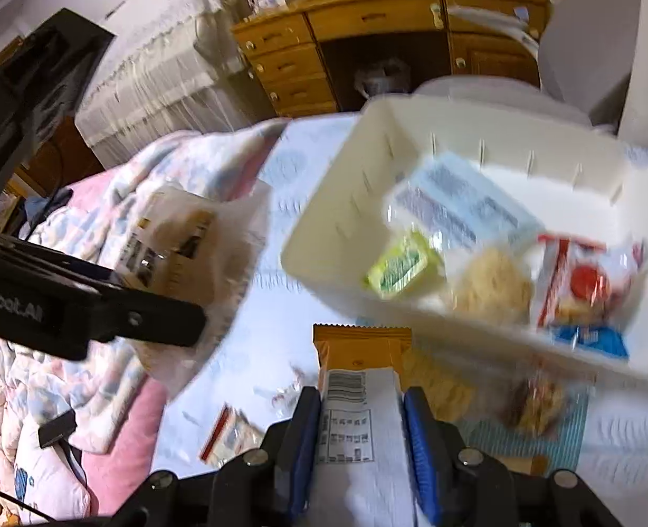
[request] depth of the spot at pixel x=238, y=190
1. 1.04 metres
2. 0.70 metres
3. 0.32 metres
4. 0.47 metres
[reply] 2. 0.70 metres
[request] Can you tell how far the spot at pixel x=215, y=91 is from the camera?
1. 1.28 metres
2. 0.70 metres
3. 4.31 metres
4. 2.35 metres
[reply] 1. 1.28 metres
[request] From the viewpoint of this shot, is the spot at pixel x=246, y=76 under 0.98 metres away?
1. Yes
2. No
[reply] 2. No
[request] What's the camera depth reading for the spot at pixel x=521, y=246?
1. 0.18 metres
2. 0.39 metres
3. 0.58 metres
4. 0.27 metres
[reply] 4. 0.27 metres
